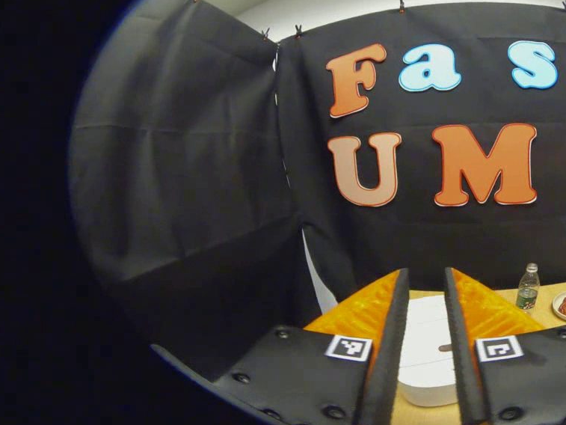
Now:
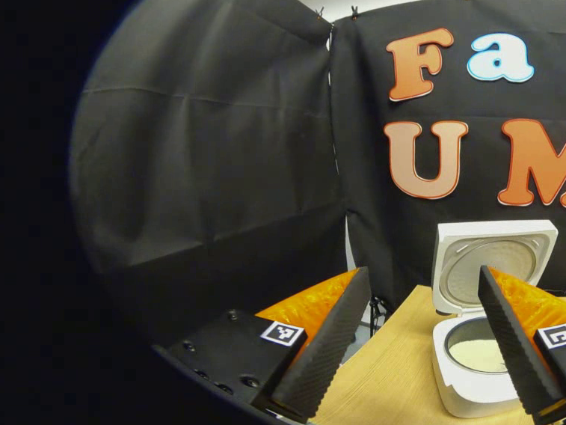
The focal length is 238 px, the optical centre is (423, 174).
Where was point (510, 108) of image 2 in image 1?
[440, 116]
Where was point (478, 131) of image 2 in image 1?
[411, 140]
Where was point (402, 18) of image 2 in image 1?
[340, 35]
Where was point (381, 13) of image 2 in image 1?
[321, 31]
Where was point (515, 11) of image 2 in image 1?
[446, 20]
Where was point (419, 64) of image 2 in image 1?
[355, 81]
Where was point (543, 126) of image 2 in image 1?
[470, 129]
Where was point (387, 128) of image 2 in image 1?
[330, 143]
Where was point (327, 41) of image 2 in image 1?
[273, 62]
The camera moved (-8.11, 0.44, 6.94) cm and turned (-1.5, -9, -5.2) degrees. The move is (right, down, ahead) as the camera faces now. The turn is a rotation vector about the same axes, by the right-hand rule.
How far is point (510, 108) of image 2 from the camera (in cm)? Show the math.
Same point in image 1: (440, 116)
Lens distortion: too large to triangulate
Estimated depth ~ 71.7 cm
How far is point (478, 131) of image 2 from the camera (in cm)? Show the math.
Same point in image 1: (411, 140)
Lens distortion: too large to triangulate
Estimated depth ~ 76.2 cm
